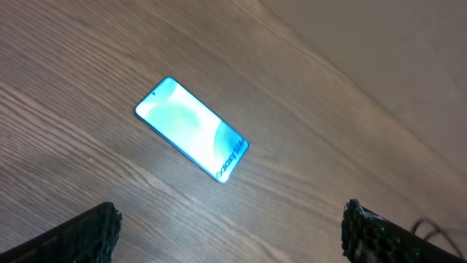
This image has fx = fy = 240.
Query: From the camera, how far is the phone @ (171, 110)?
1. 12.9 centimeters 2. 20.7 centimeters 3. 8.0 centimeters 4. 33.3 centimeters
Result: 4
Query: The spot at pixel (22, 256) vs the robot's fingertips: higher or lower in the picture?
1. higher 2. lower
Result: 2
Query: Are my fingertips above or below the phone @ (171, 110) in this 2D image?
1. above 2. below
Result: 2
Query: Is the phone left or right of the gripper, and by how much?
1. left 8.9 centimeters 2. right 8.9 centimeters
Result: 1
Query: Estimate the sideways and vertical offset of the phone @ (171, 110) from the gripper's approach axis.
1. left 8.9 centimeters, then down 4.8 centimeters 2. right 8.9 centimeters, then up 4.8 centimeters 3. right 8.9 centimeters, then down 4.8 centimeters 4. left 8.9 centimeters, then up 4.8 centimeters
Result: 1
